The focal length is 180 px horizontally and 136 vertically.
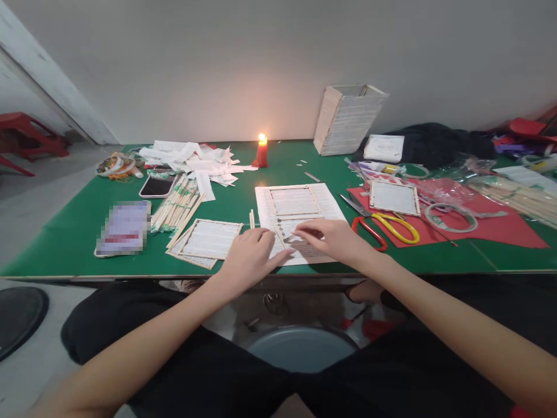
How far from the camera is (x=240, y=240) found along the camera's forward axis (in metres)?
0.30

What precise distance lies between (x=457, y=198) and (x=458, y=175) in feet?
0.58

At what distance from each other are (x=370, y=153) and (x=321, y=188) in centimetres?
23.7

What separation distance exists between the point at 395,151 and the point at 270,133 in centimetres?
37.7

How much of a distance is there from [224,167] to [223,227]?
26.9cm

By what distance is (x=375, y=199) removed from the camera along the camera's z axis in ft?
1.52

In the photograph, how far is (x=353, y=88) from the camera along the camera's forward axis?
1.752ft

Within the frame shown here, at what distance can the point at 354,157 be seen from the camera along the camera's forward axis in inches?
23.71

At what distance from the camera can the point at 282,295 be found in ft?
3.07

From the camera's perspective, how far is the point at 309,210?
0.43 m

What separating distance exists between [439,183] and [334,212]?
0.859ft

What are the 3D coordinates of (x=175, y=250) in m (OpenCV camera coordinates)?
(-0.198, 0.106, 0.333)

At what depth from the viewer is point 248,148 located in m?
0.61

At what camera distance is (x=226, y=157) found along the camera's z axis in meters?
0.56

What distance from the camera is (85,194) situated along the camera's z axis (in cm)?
41.5

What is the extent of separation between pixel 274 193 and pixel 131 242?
1.093 ft

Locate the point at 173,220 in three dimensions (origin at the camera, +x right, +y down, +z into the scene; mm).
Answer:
(-228, 34, 375)

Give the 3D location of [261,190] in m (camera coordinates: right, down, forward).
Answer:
(-0.045, -0.064, 0.467)
